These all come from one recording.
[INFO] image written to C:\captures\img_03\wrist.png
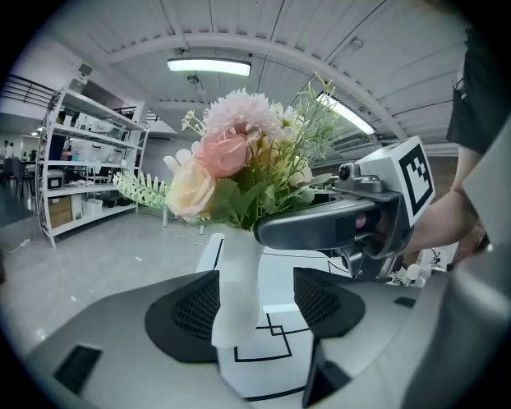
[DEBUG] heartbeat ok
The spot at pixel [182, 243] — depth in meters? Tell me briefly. I'd estimate 1.67 metres.
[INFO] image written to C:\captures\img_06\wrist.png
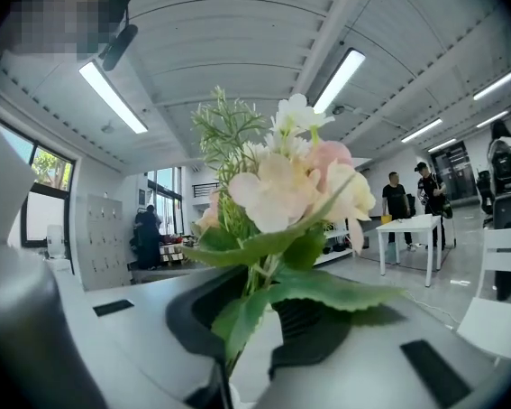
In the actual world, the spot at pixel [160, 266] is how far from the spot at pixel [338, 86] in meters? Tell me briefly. ~4.66 metres
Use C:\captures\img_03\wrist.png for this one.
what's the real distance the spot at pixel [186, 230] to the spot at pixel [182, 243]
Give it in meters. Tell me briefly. Somewhere around 0.49 metres.
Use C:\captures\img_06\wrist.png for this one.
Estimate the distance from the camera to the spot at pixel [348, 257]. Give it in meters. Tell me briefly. Its depth is about 2.48 metres.
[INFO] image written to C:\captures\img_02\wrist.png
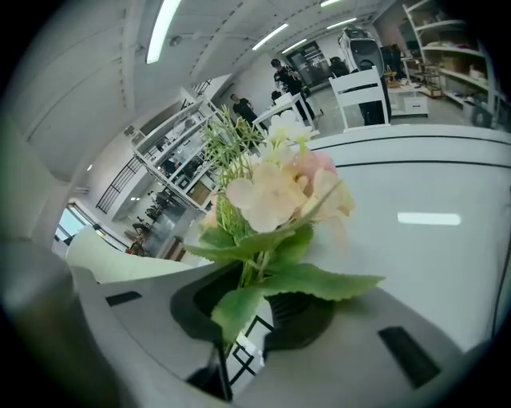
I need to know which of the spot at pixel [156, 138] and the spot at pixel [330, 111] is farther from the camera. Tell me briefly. The spot at pixel [330, 111], it's more distant.
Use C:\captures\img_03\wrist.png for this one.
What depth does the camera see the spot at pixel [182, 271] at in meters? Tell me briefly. The spot at pixel [182, 271] sits about 1.15 metres away.
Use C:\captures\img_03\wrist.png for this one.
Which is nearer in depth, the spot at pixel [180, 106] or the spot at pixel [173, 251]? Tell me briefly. Going with the spot at pixel [173, 251].
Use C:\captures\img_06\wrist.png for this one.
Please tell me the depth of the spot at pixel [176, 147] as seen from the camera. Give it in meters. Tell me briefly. About 2.66 metres.
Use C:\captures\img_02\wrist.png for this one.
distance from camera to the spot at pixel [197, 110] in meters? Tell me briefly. That's 2.44 metres.
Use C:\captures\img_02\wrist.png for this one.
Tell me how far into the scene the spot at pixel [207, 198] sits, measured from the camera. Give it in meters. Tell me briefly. That's 2.46 metres.
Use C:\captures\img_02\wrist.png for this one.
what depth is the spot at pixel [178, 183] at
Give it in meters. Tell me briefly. The depth is 2.15 metres.
